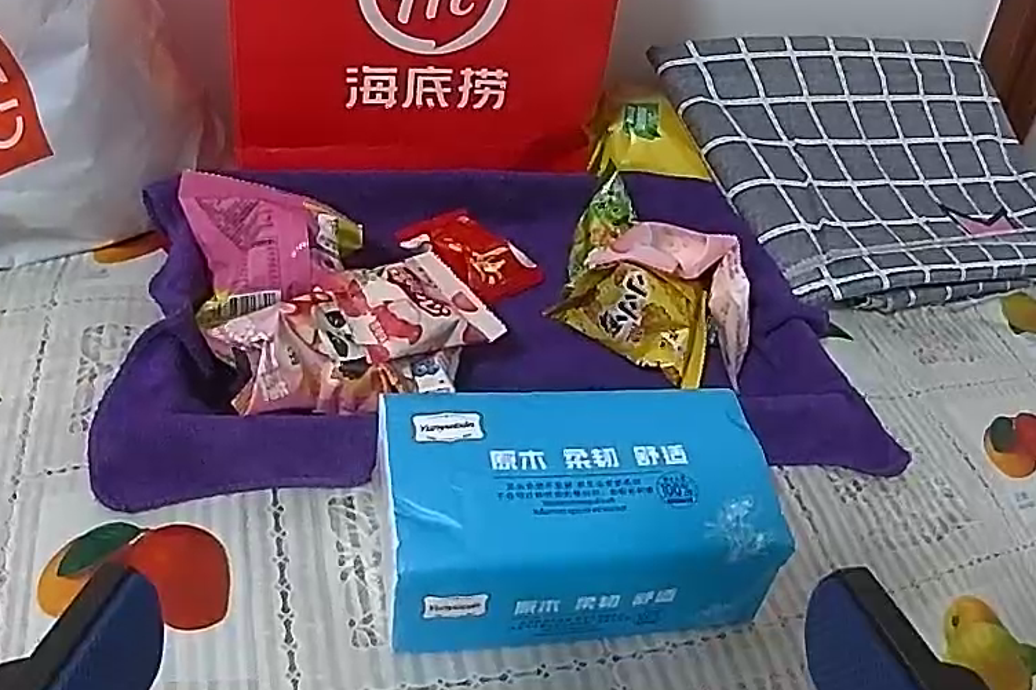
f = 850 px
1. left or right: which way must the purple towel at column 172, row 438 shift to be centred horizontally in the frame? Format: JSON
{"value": "right"}
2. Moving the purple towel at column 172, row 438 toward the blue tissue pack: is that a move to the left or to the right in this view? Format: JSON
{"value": "right"}
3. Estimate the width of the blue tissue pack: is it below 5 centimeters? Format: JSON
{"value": false}
